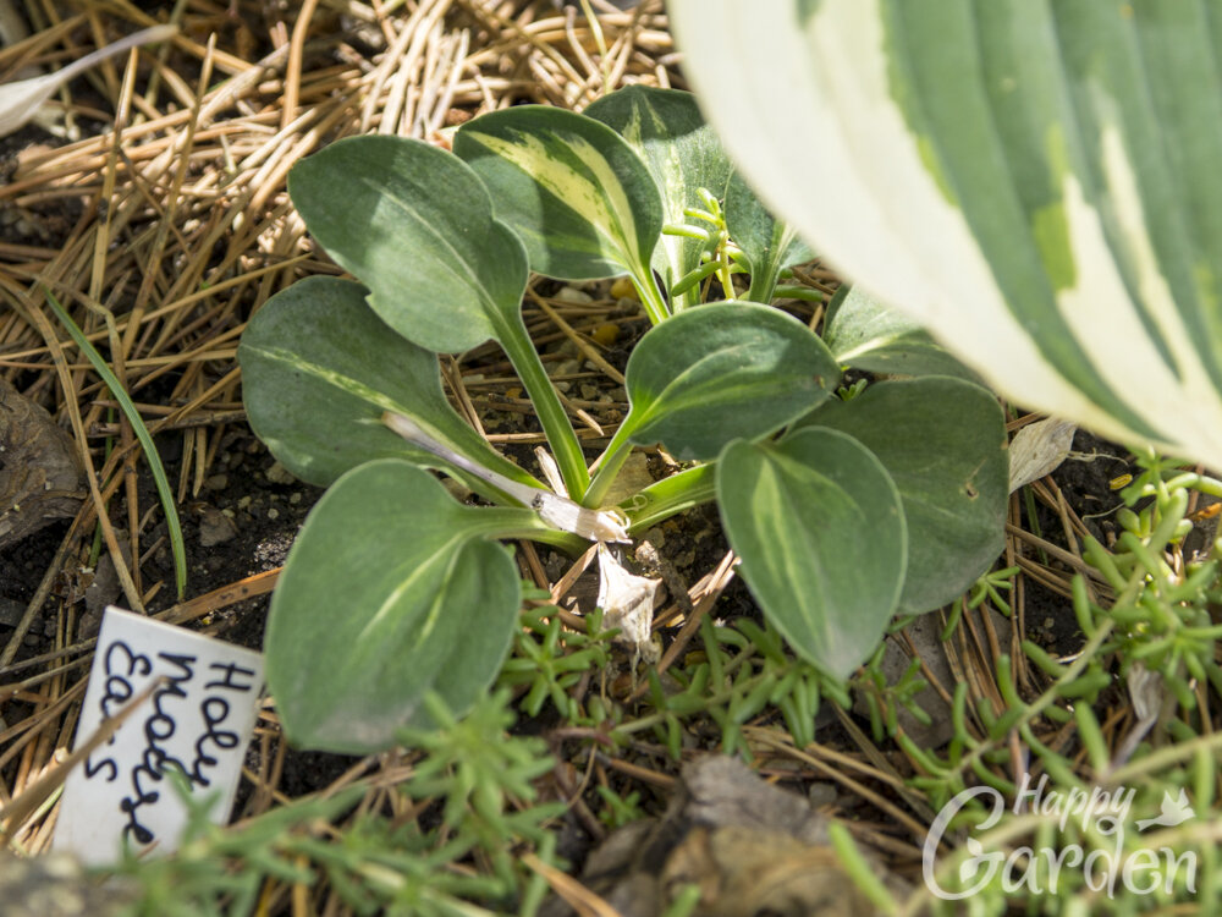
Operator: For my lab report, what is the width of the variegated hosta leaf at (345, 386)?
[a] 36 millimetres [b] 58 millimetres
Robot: a
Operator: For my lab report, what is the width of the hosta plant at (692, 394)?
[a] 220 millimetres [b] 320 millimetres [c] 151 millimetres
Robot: c
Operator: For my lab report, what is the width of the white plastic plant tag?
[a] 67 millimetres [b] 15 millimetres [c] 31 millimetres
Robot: c
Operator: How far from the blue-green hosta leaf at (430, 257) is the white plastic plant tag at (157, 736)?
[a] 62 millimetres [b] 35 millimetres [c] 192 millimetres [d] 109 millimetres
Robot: d
